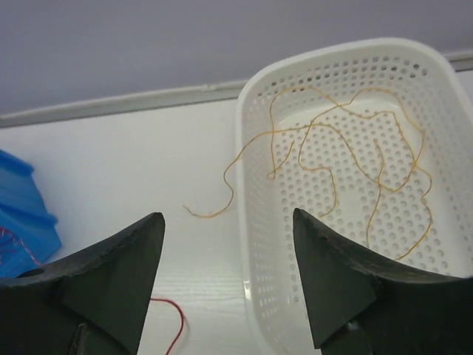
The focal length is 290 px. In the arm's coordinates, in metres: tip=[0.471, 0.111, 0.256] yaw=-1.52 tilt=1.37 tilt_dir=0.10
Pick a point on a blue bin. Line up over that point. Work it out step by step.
Blue bin: pixel (30, 240)
Spot straight below the gripper: (286, 283)
Offset right in the image ≈ -0.330 m
Offset up in the image ≈ 0.062 m
Image right, in the arm's axes = (cos(yaw), sin(yaw)) = (cos(-1.52), sin(-1.52)) = (0.051, -0.999)
Image up, in the arm's axes = (-sin(yaw), cos(yaw)) = (0.999, 0.051)
Move = offset right × image right + offset up × image up = -0.330 × (0.051, -0.999) + 0.062 × (0.999, 0.051) = (0.045, 0.333) m
Goal = tip + move = (0.471, 0.111) + (0.045, 0.333) = (0.516, 0.444) m
Distance to move = √(0.045² + 0.333²) = 0.336 m
Lined up before moving (within 0.02 m)? 0.336 ≥ 0.02, so no
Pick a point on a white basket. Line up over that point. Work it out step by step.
White basket: pixel (401, 66)
Spot straight below the gripper: (286, 283)
Offset right in the image ≈ 0.171 m
Offset up in the image ≈ 0.230 m
Image right, in the arm's axes = (cos(yaw), sin(yaw)) = (cos(-1.52), sin(-1.52)) = (0.051, -0.999)
Image up, in the arm's axes = (-sin(yaw), cos(yaw)) = (0.999, 0.051)
Move = offset right × image right + offset up × image up = 0.171 × (0.051, -0.999) + 0.230 × (0.999, 0.051) = (0.238, -0.159) m
Goal = tip + move = (0.471, 0.111) + (0.238, -0.159) = (0.709, -0.048) m
Distance to move = √(0.238² + (-0.159)²) = 0.286 m
Lined up before moving (within 0.02 m)? 0.286 ≥ 0.02, so no
